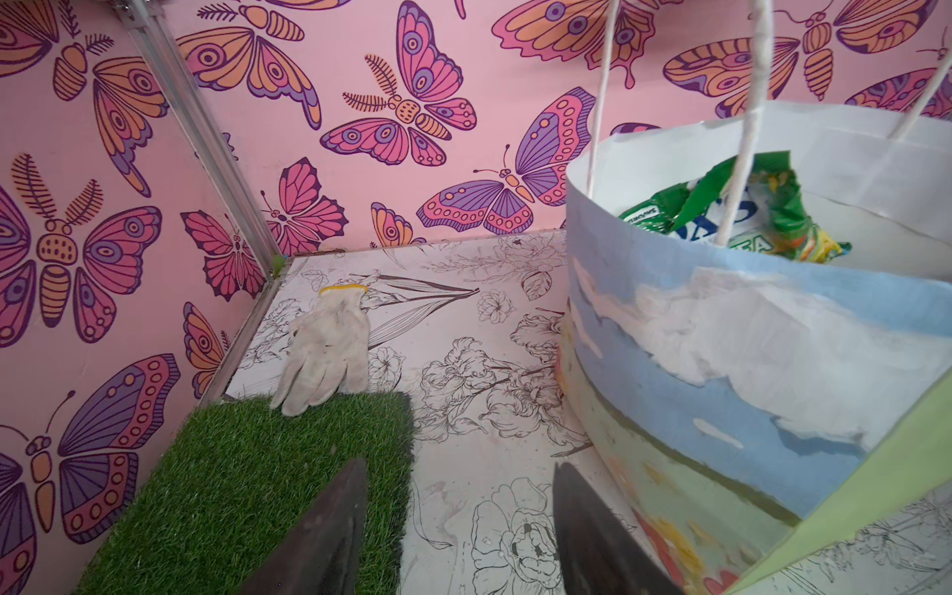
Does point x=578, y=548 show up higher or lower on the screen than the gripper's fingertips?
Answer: lower
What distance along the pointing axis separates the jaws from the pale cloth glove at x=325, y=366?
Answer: 28.7 centimetres
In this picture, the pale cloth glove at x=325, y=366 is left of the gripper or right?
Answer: left
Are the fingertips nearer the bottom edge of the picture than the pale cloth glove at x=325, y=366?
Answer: yes
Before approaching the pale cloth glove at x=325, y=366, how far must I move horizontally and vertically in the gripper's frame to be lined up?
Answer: left by 17.6 centimetres and down by 19.2 centimetres
